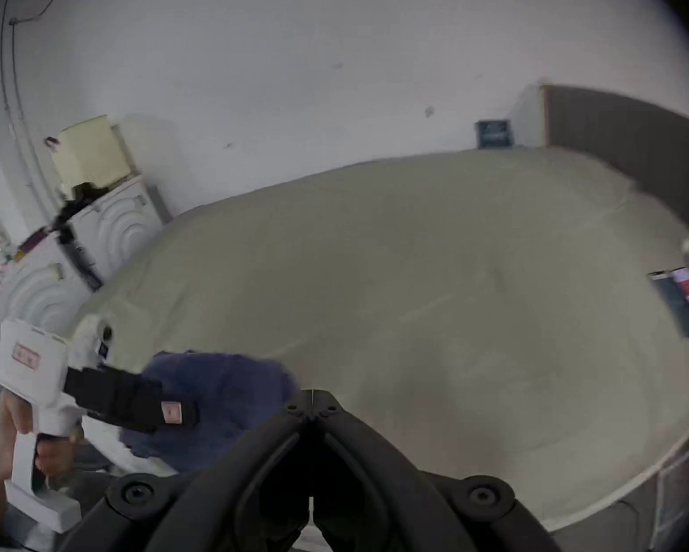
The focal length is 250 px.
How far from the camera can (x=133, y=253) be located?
1.009 meters

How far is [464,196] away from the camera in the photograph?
1.776ft

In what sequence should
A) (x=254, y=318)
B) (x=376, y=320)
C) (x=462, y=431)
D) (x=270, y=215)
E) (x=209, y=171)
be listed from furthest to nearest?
(x=209, y=171)
(x=270, y=215)
(x=254, y=318)
(x=376, y=320)
(x=462, y=431)

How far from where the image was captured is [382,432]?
208mm

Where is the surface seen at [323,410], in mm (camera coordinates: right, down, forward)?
(-7, 51, 86)

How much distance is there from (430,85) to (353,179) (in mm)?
604

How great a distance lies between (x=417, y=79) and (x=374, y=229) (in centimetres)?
88.0

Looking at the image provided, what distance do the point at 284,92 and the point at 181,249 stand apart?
826mm

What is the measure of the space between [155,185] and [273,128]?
2.949 feet

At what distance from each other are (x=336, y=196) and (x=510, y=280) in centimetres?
54.8

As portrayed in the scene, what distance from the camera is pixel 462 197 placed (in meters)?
0.540

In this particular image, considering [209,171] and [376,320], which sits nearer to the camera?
[376,320]

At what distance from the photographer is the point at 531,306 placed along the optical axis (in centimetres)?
26.9

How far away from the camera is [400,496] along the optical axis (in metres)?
0.044

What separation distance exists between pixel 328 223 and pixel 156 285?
1.614 feet

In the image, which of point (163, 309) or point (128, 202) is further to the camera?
point (128, 202)

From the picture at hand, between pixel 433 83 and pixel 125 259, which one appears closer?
pixel 433 83

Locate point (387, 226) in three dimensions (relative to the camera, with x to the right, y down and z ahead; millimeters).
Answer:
(87, -99, 501)

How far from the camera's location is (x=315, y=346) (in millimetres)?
306

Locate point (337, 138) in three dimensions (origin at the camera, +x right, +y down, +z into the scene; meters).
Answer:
(-0.021, -0.632, 1.054)

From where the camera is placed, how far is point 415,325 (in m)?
0.298

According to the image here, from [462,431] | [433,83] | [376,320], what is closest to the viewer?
[462,431]

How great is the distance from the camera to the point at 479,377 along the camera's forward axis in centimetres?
22.6
